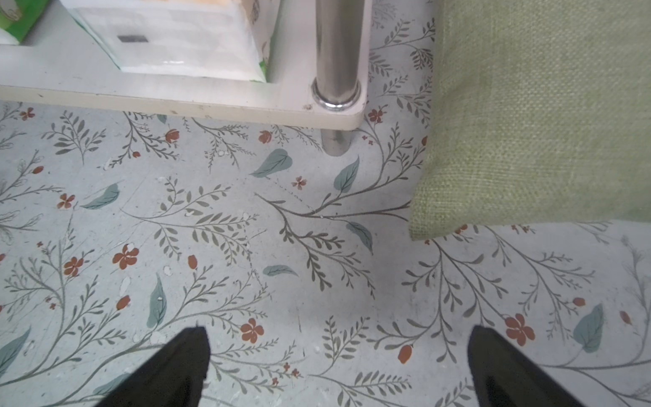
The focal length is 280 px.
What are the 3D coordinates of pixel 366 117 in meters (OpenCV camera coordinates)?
(0.037, -0.072, 0.246)

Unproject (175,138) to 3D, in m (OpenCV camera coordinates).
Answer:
(-0.126, -0.052, 0.242)

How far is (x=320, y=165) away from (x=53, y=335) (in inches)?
8.27

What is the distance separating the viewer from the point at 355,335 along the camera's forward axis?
0.194 meters

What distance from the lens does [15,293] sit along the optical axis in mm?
208

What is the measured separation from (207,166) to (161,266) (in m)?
0.077

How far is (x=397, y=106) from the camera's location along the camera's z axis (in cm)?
24.7

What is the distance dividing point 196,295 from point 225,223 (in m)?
0.050

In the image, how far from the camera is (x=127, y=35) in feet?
0.484

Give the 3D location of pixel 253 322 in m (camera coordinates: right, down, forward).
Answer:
(-0.048, 0.074, 0.198)

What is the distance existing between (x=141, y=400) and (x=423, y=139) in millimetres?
230

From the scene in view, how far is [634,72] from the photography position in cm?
11.6

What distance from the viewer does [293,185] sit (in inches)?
8.94

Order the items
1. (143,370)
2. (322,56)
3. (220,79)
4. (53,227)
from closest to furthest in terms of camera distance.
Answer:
1. (143,370)
2. (322,56)
3. (220,79)
4. (53,227)

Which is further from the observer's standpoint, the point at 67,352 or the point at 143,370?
the point at 67,352

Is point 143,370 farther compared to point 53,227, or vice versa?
point 53,227

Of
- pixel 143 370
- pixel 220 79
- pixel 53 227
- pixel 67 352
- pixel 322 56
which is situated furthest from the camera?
pixel 53 227

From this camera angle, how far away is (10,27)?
176mm

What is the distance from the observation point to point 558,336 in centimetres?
19.1

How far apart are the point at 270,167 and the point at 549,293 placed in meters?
0.225

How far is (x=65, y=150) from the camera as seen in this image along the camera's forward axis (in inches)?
9.47

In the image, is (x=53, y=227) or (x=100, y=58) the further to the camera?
(x=53, y=227)

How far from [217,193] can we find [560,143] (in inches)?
8.60
